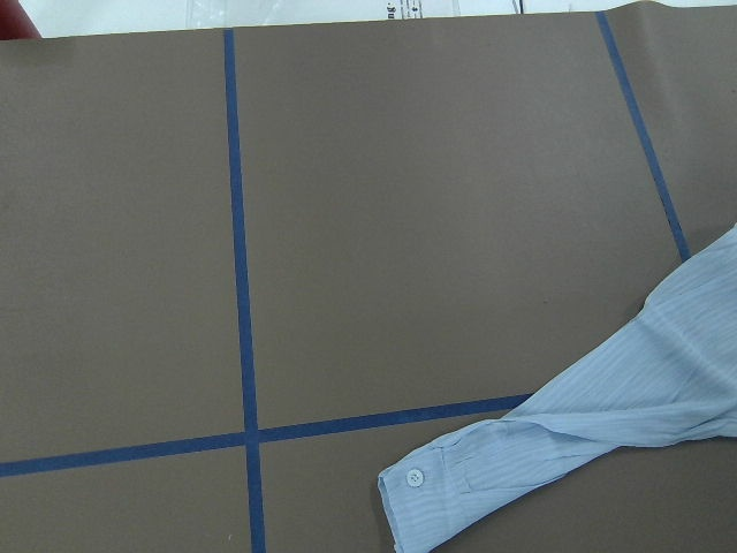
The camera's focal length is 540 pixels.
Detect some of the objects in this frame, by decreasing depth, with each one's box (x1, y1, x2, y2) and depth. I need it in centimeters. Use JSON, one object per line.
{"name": "red object", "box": [0, 0, 41, 40], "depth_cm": 55.5}
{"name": "light blue striped shirt", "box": [379, 228, 737, 553], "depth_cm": 44.8}

